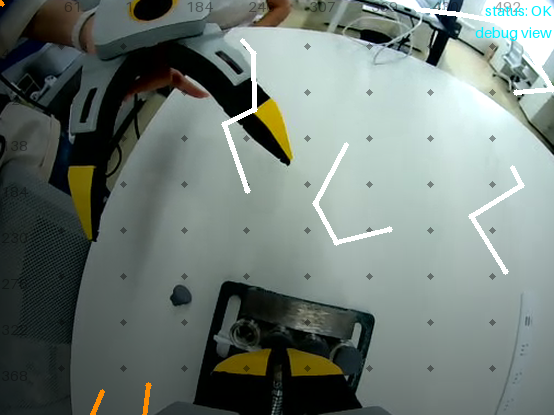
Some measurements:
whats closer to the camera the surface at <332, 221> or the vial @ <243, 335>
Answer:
vial @ <243, 335>
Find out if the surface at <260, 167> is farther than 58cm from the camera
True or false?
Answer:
false
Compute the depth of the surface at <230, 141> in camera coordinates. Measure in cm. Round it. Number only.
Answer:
26
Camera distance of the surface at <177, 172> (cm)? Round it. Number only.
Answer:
25
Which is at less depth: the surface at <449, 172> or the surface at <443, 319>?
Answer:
surface at <443, 319>
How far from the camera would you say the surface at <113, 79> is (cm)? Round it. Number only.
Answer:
10
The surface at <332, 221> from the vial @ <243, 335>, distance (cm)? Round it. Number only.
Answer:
13
